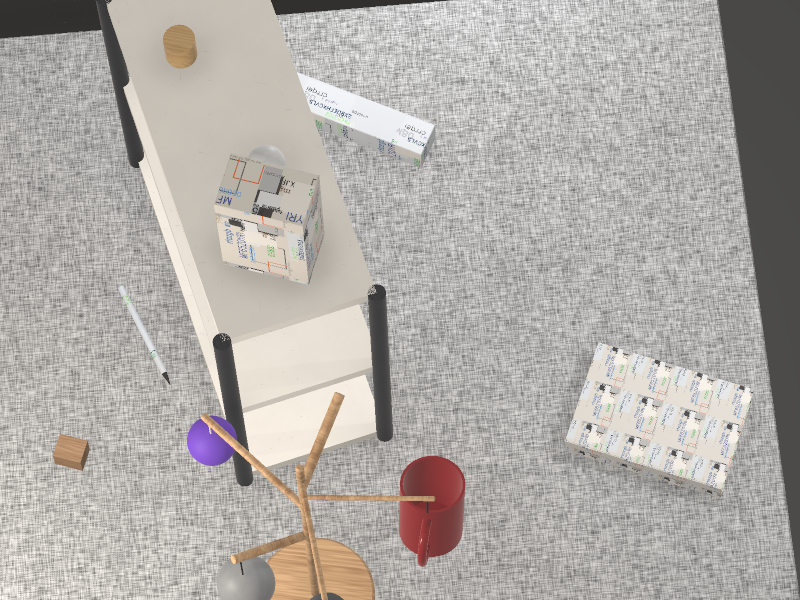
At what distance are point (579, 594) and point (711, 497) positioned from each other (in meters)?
0.201

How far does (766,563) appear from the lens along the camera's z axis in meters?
4.163

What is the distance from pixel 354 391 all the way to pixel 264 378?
0.794 feet

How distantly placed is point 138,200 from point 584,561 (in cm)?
72.3

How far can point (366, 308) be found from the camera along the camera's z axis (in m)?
4.298

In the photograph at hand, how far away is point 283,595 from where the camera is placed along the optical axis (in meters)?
4.143

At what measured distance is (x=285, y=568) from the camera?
415.6 cm

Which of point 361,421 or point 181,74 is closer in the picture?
point 181,74

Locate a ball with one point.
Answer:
(247, 583)

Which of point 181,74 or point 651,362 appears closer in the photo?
point 181,74

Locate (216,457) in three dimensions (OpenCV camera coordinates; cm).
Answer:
(-20.6, 17.7, 394.1)

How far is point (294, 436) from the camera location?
4218mm

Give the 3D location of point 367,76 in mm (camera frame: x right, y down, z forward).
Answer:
(-41, -282, 4421)

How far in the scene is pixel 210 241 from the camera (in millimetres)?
3856

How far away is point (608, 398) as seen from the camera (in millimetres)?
4213

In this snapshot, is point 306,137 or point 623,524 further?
point 623,524

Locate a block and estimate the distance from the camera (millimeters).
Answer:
[71,452], 4201 millimeters

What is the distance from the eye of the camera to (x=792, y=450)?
4.911 metres

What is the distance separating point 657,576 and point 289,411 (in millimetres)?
485
